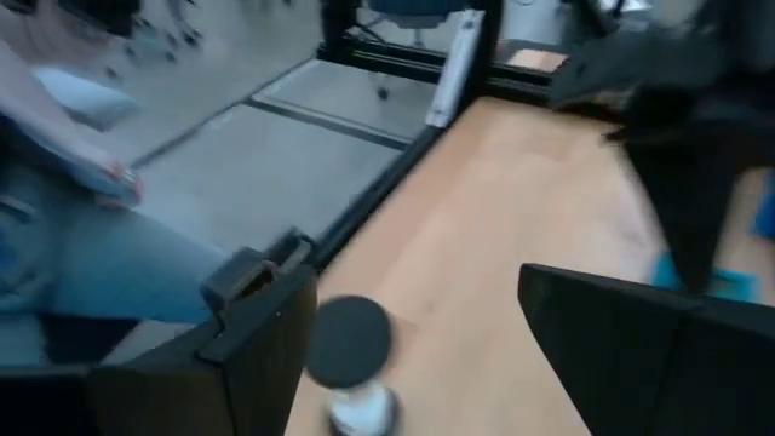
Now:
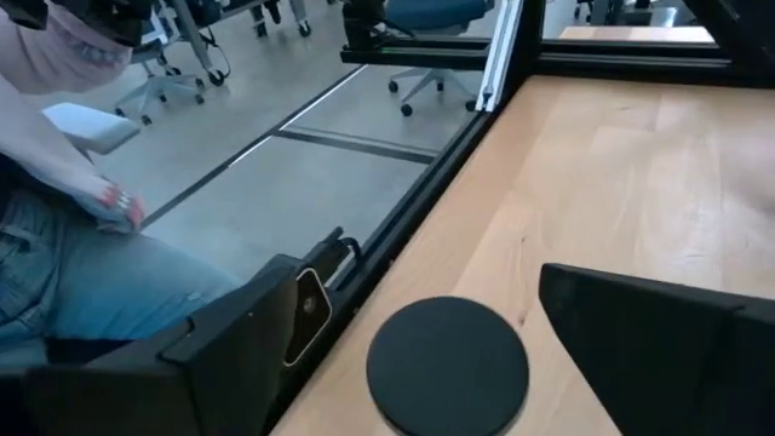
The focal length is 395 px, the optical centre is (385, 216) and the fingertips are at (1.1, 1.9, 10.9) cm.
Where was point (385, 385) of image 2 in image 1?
[321, 362]
